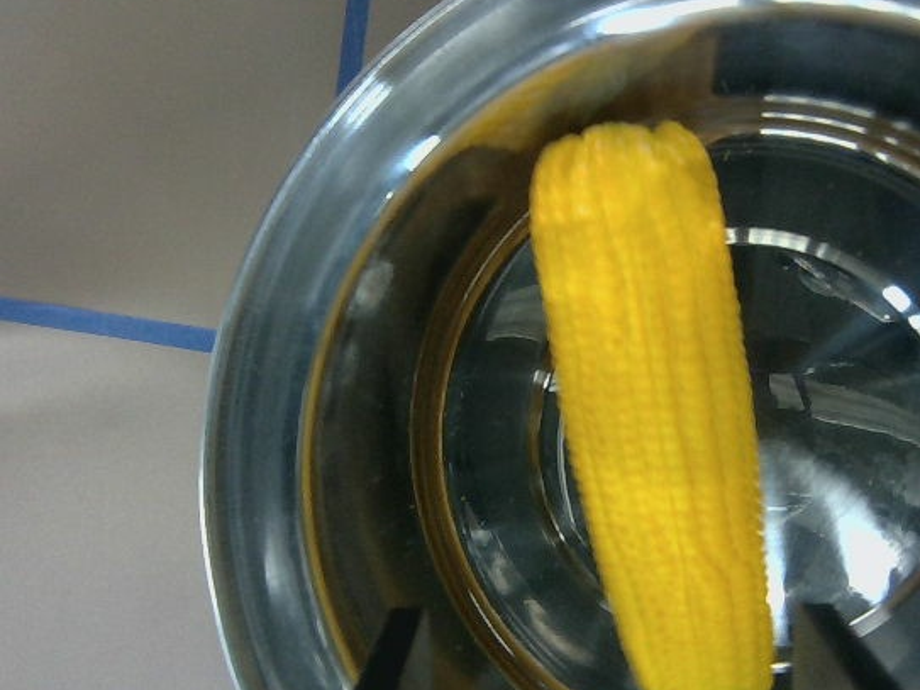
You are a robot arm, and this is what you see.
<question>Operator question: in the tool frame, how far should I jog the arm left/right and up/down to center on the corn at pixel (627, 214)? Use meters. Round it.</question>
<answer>right by 0.01, then up by 0.09</answer>
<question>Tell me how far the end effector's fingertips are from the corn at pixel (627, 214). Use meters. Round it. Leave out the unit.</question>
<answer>0.10</answer>
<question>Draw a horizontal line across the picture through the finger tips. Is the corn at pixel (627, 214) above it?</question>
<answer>yes</answer>
